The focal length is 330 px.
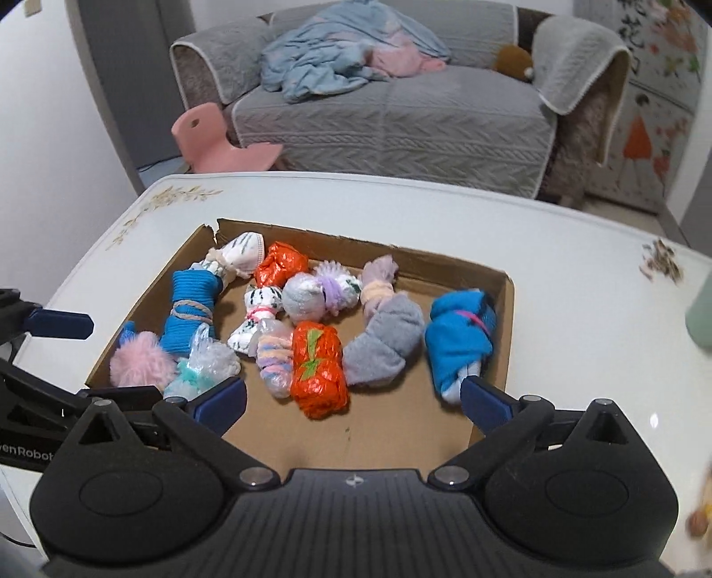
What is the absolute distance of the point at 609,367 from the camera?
22.6cm

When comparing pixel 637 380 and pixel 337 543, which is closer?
pixel 337 543

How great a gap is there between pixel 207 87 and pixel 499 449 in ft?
4.258

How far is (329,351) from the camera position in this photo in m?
0.234

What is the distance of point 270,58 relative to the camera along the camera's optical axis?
3.130ft

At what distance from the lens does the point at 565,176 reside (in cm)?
85.4

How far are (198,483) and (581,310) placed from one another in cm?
32.5

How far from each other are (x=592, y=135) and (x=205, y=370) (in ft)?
3.620

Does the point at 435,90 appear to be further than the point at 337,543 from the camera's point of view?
Yes

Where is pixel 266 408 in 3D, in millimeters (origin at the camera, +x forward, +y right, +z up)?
(239, -67, -76)

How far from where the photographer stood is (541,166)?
0.836m

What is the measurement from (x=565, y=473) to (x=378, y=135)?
3.433ft

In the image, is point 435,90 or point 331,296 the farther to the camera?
point 435,90

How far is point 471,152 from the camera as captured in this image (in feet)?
2.906

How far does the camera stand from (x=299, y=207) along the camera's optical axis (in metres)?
0.394

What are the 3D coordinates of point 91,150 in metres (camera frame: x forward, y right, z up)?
(0.849, -0.980, 0.590)

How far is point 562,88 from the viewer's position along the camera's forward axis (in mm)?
622
